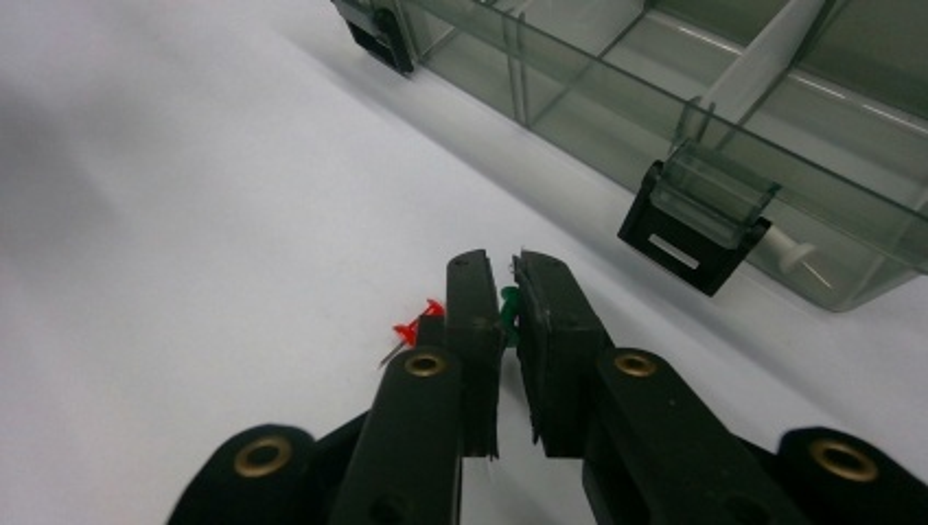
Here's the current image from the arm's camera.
Query: Is the black latch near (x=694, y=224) less than 0.014 meters wide?
Result: no
Query: answer left or right: which way must the white pushpin move to be horizontally centred in the image?
Result: left
Query: camera frame: the location of the white pushpin near (x=791, y=252) relative to the black latch near (x=694, y=224), as left/right, up/down, forward/back distances? [m] Count right and down and forward as positive.
Result: [0.021, 0.006, -0.001]
